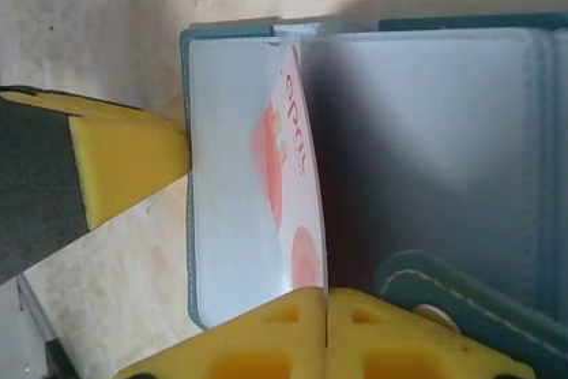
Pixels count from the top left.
Relative to the gripper, how far over to the left or right is the card located at (x=300, y=176), in cm? Tell me briefly. -> It's 0.6 centimetres left.
how far ahead along the gripper direction is the card located at (x=300, y=176)
In cm, please. Tell me briefly. -> 2.2 centimetres in the pointing direction.
Should the gripper go up or down in the onboard camera view so it's aimed squarely at the card located at (x=300, y=176)? Tell me briefly. -> Up.
